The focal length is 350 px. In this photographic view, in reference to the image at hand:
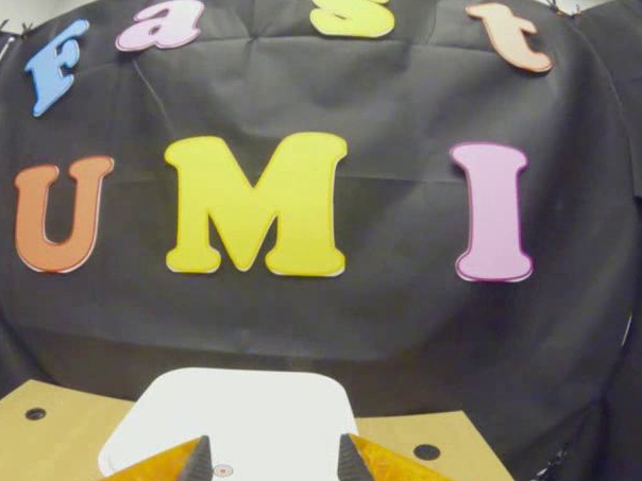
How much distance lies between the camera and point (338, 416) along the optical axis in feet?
0.91

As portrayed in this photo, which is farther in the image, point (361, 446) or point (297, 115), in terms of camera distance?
point (297, 115)

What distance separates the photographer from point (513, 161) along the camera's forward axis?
586mm

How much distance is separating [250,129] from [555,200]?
2.121ft

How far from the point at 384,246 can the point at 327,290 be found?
139 millimetres

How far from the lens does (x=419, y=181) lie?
623mm

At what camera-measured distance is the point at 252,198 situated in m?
0.62

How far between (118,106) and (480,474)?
1.16 meters

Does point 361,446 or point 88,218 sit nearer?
point 361,446

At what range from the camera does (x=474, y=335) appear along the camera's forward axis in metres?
0.62

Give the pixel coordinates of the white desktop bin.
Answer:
(233,409)

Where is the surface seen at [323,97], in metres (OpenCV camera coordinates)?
(0.015, -0.335, 0.638)

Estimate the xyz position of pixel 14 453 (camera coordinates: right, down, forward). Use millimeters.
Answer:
(-580, 435, 304)

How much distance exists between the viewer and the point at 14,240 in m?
0.59

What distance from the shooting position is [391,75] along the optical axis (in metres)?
0.64

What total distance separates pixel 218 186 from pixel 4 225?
616mm

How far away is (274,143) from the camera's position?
2.057 ft
